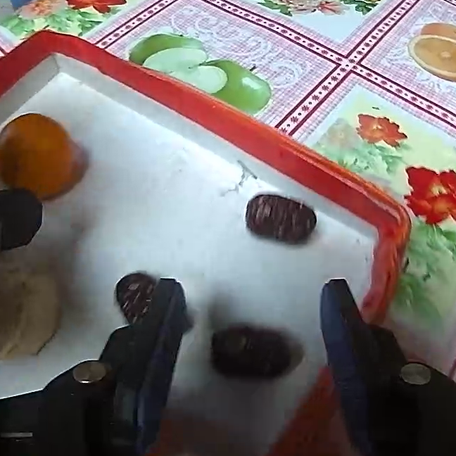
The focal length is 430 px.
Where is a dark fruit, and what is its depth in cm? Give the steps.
Position in the image: (283, 219)
Opposite edges: (246, 210), (314, 227)
Span in the image = sqrt((314 - 246)^2 + (227 - 210)^2) = 70 px
True span: about 2.6 cm
Depth = focal length * true span / span in the image = 430 * 2.6 / 70 = 16.0 cm
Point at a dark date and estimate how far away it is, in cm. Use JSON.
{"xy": [135, 289], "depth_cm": 13.9}
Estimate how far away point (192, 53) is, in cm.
22.9
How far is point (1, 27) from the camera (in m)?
0.24
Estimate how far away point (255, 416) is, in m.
0.13
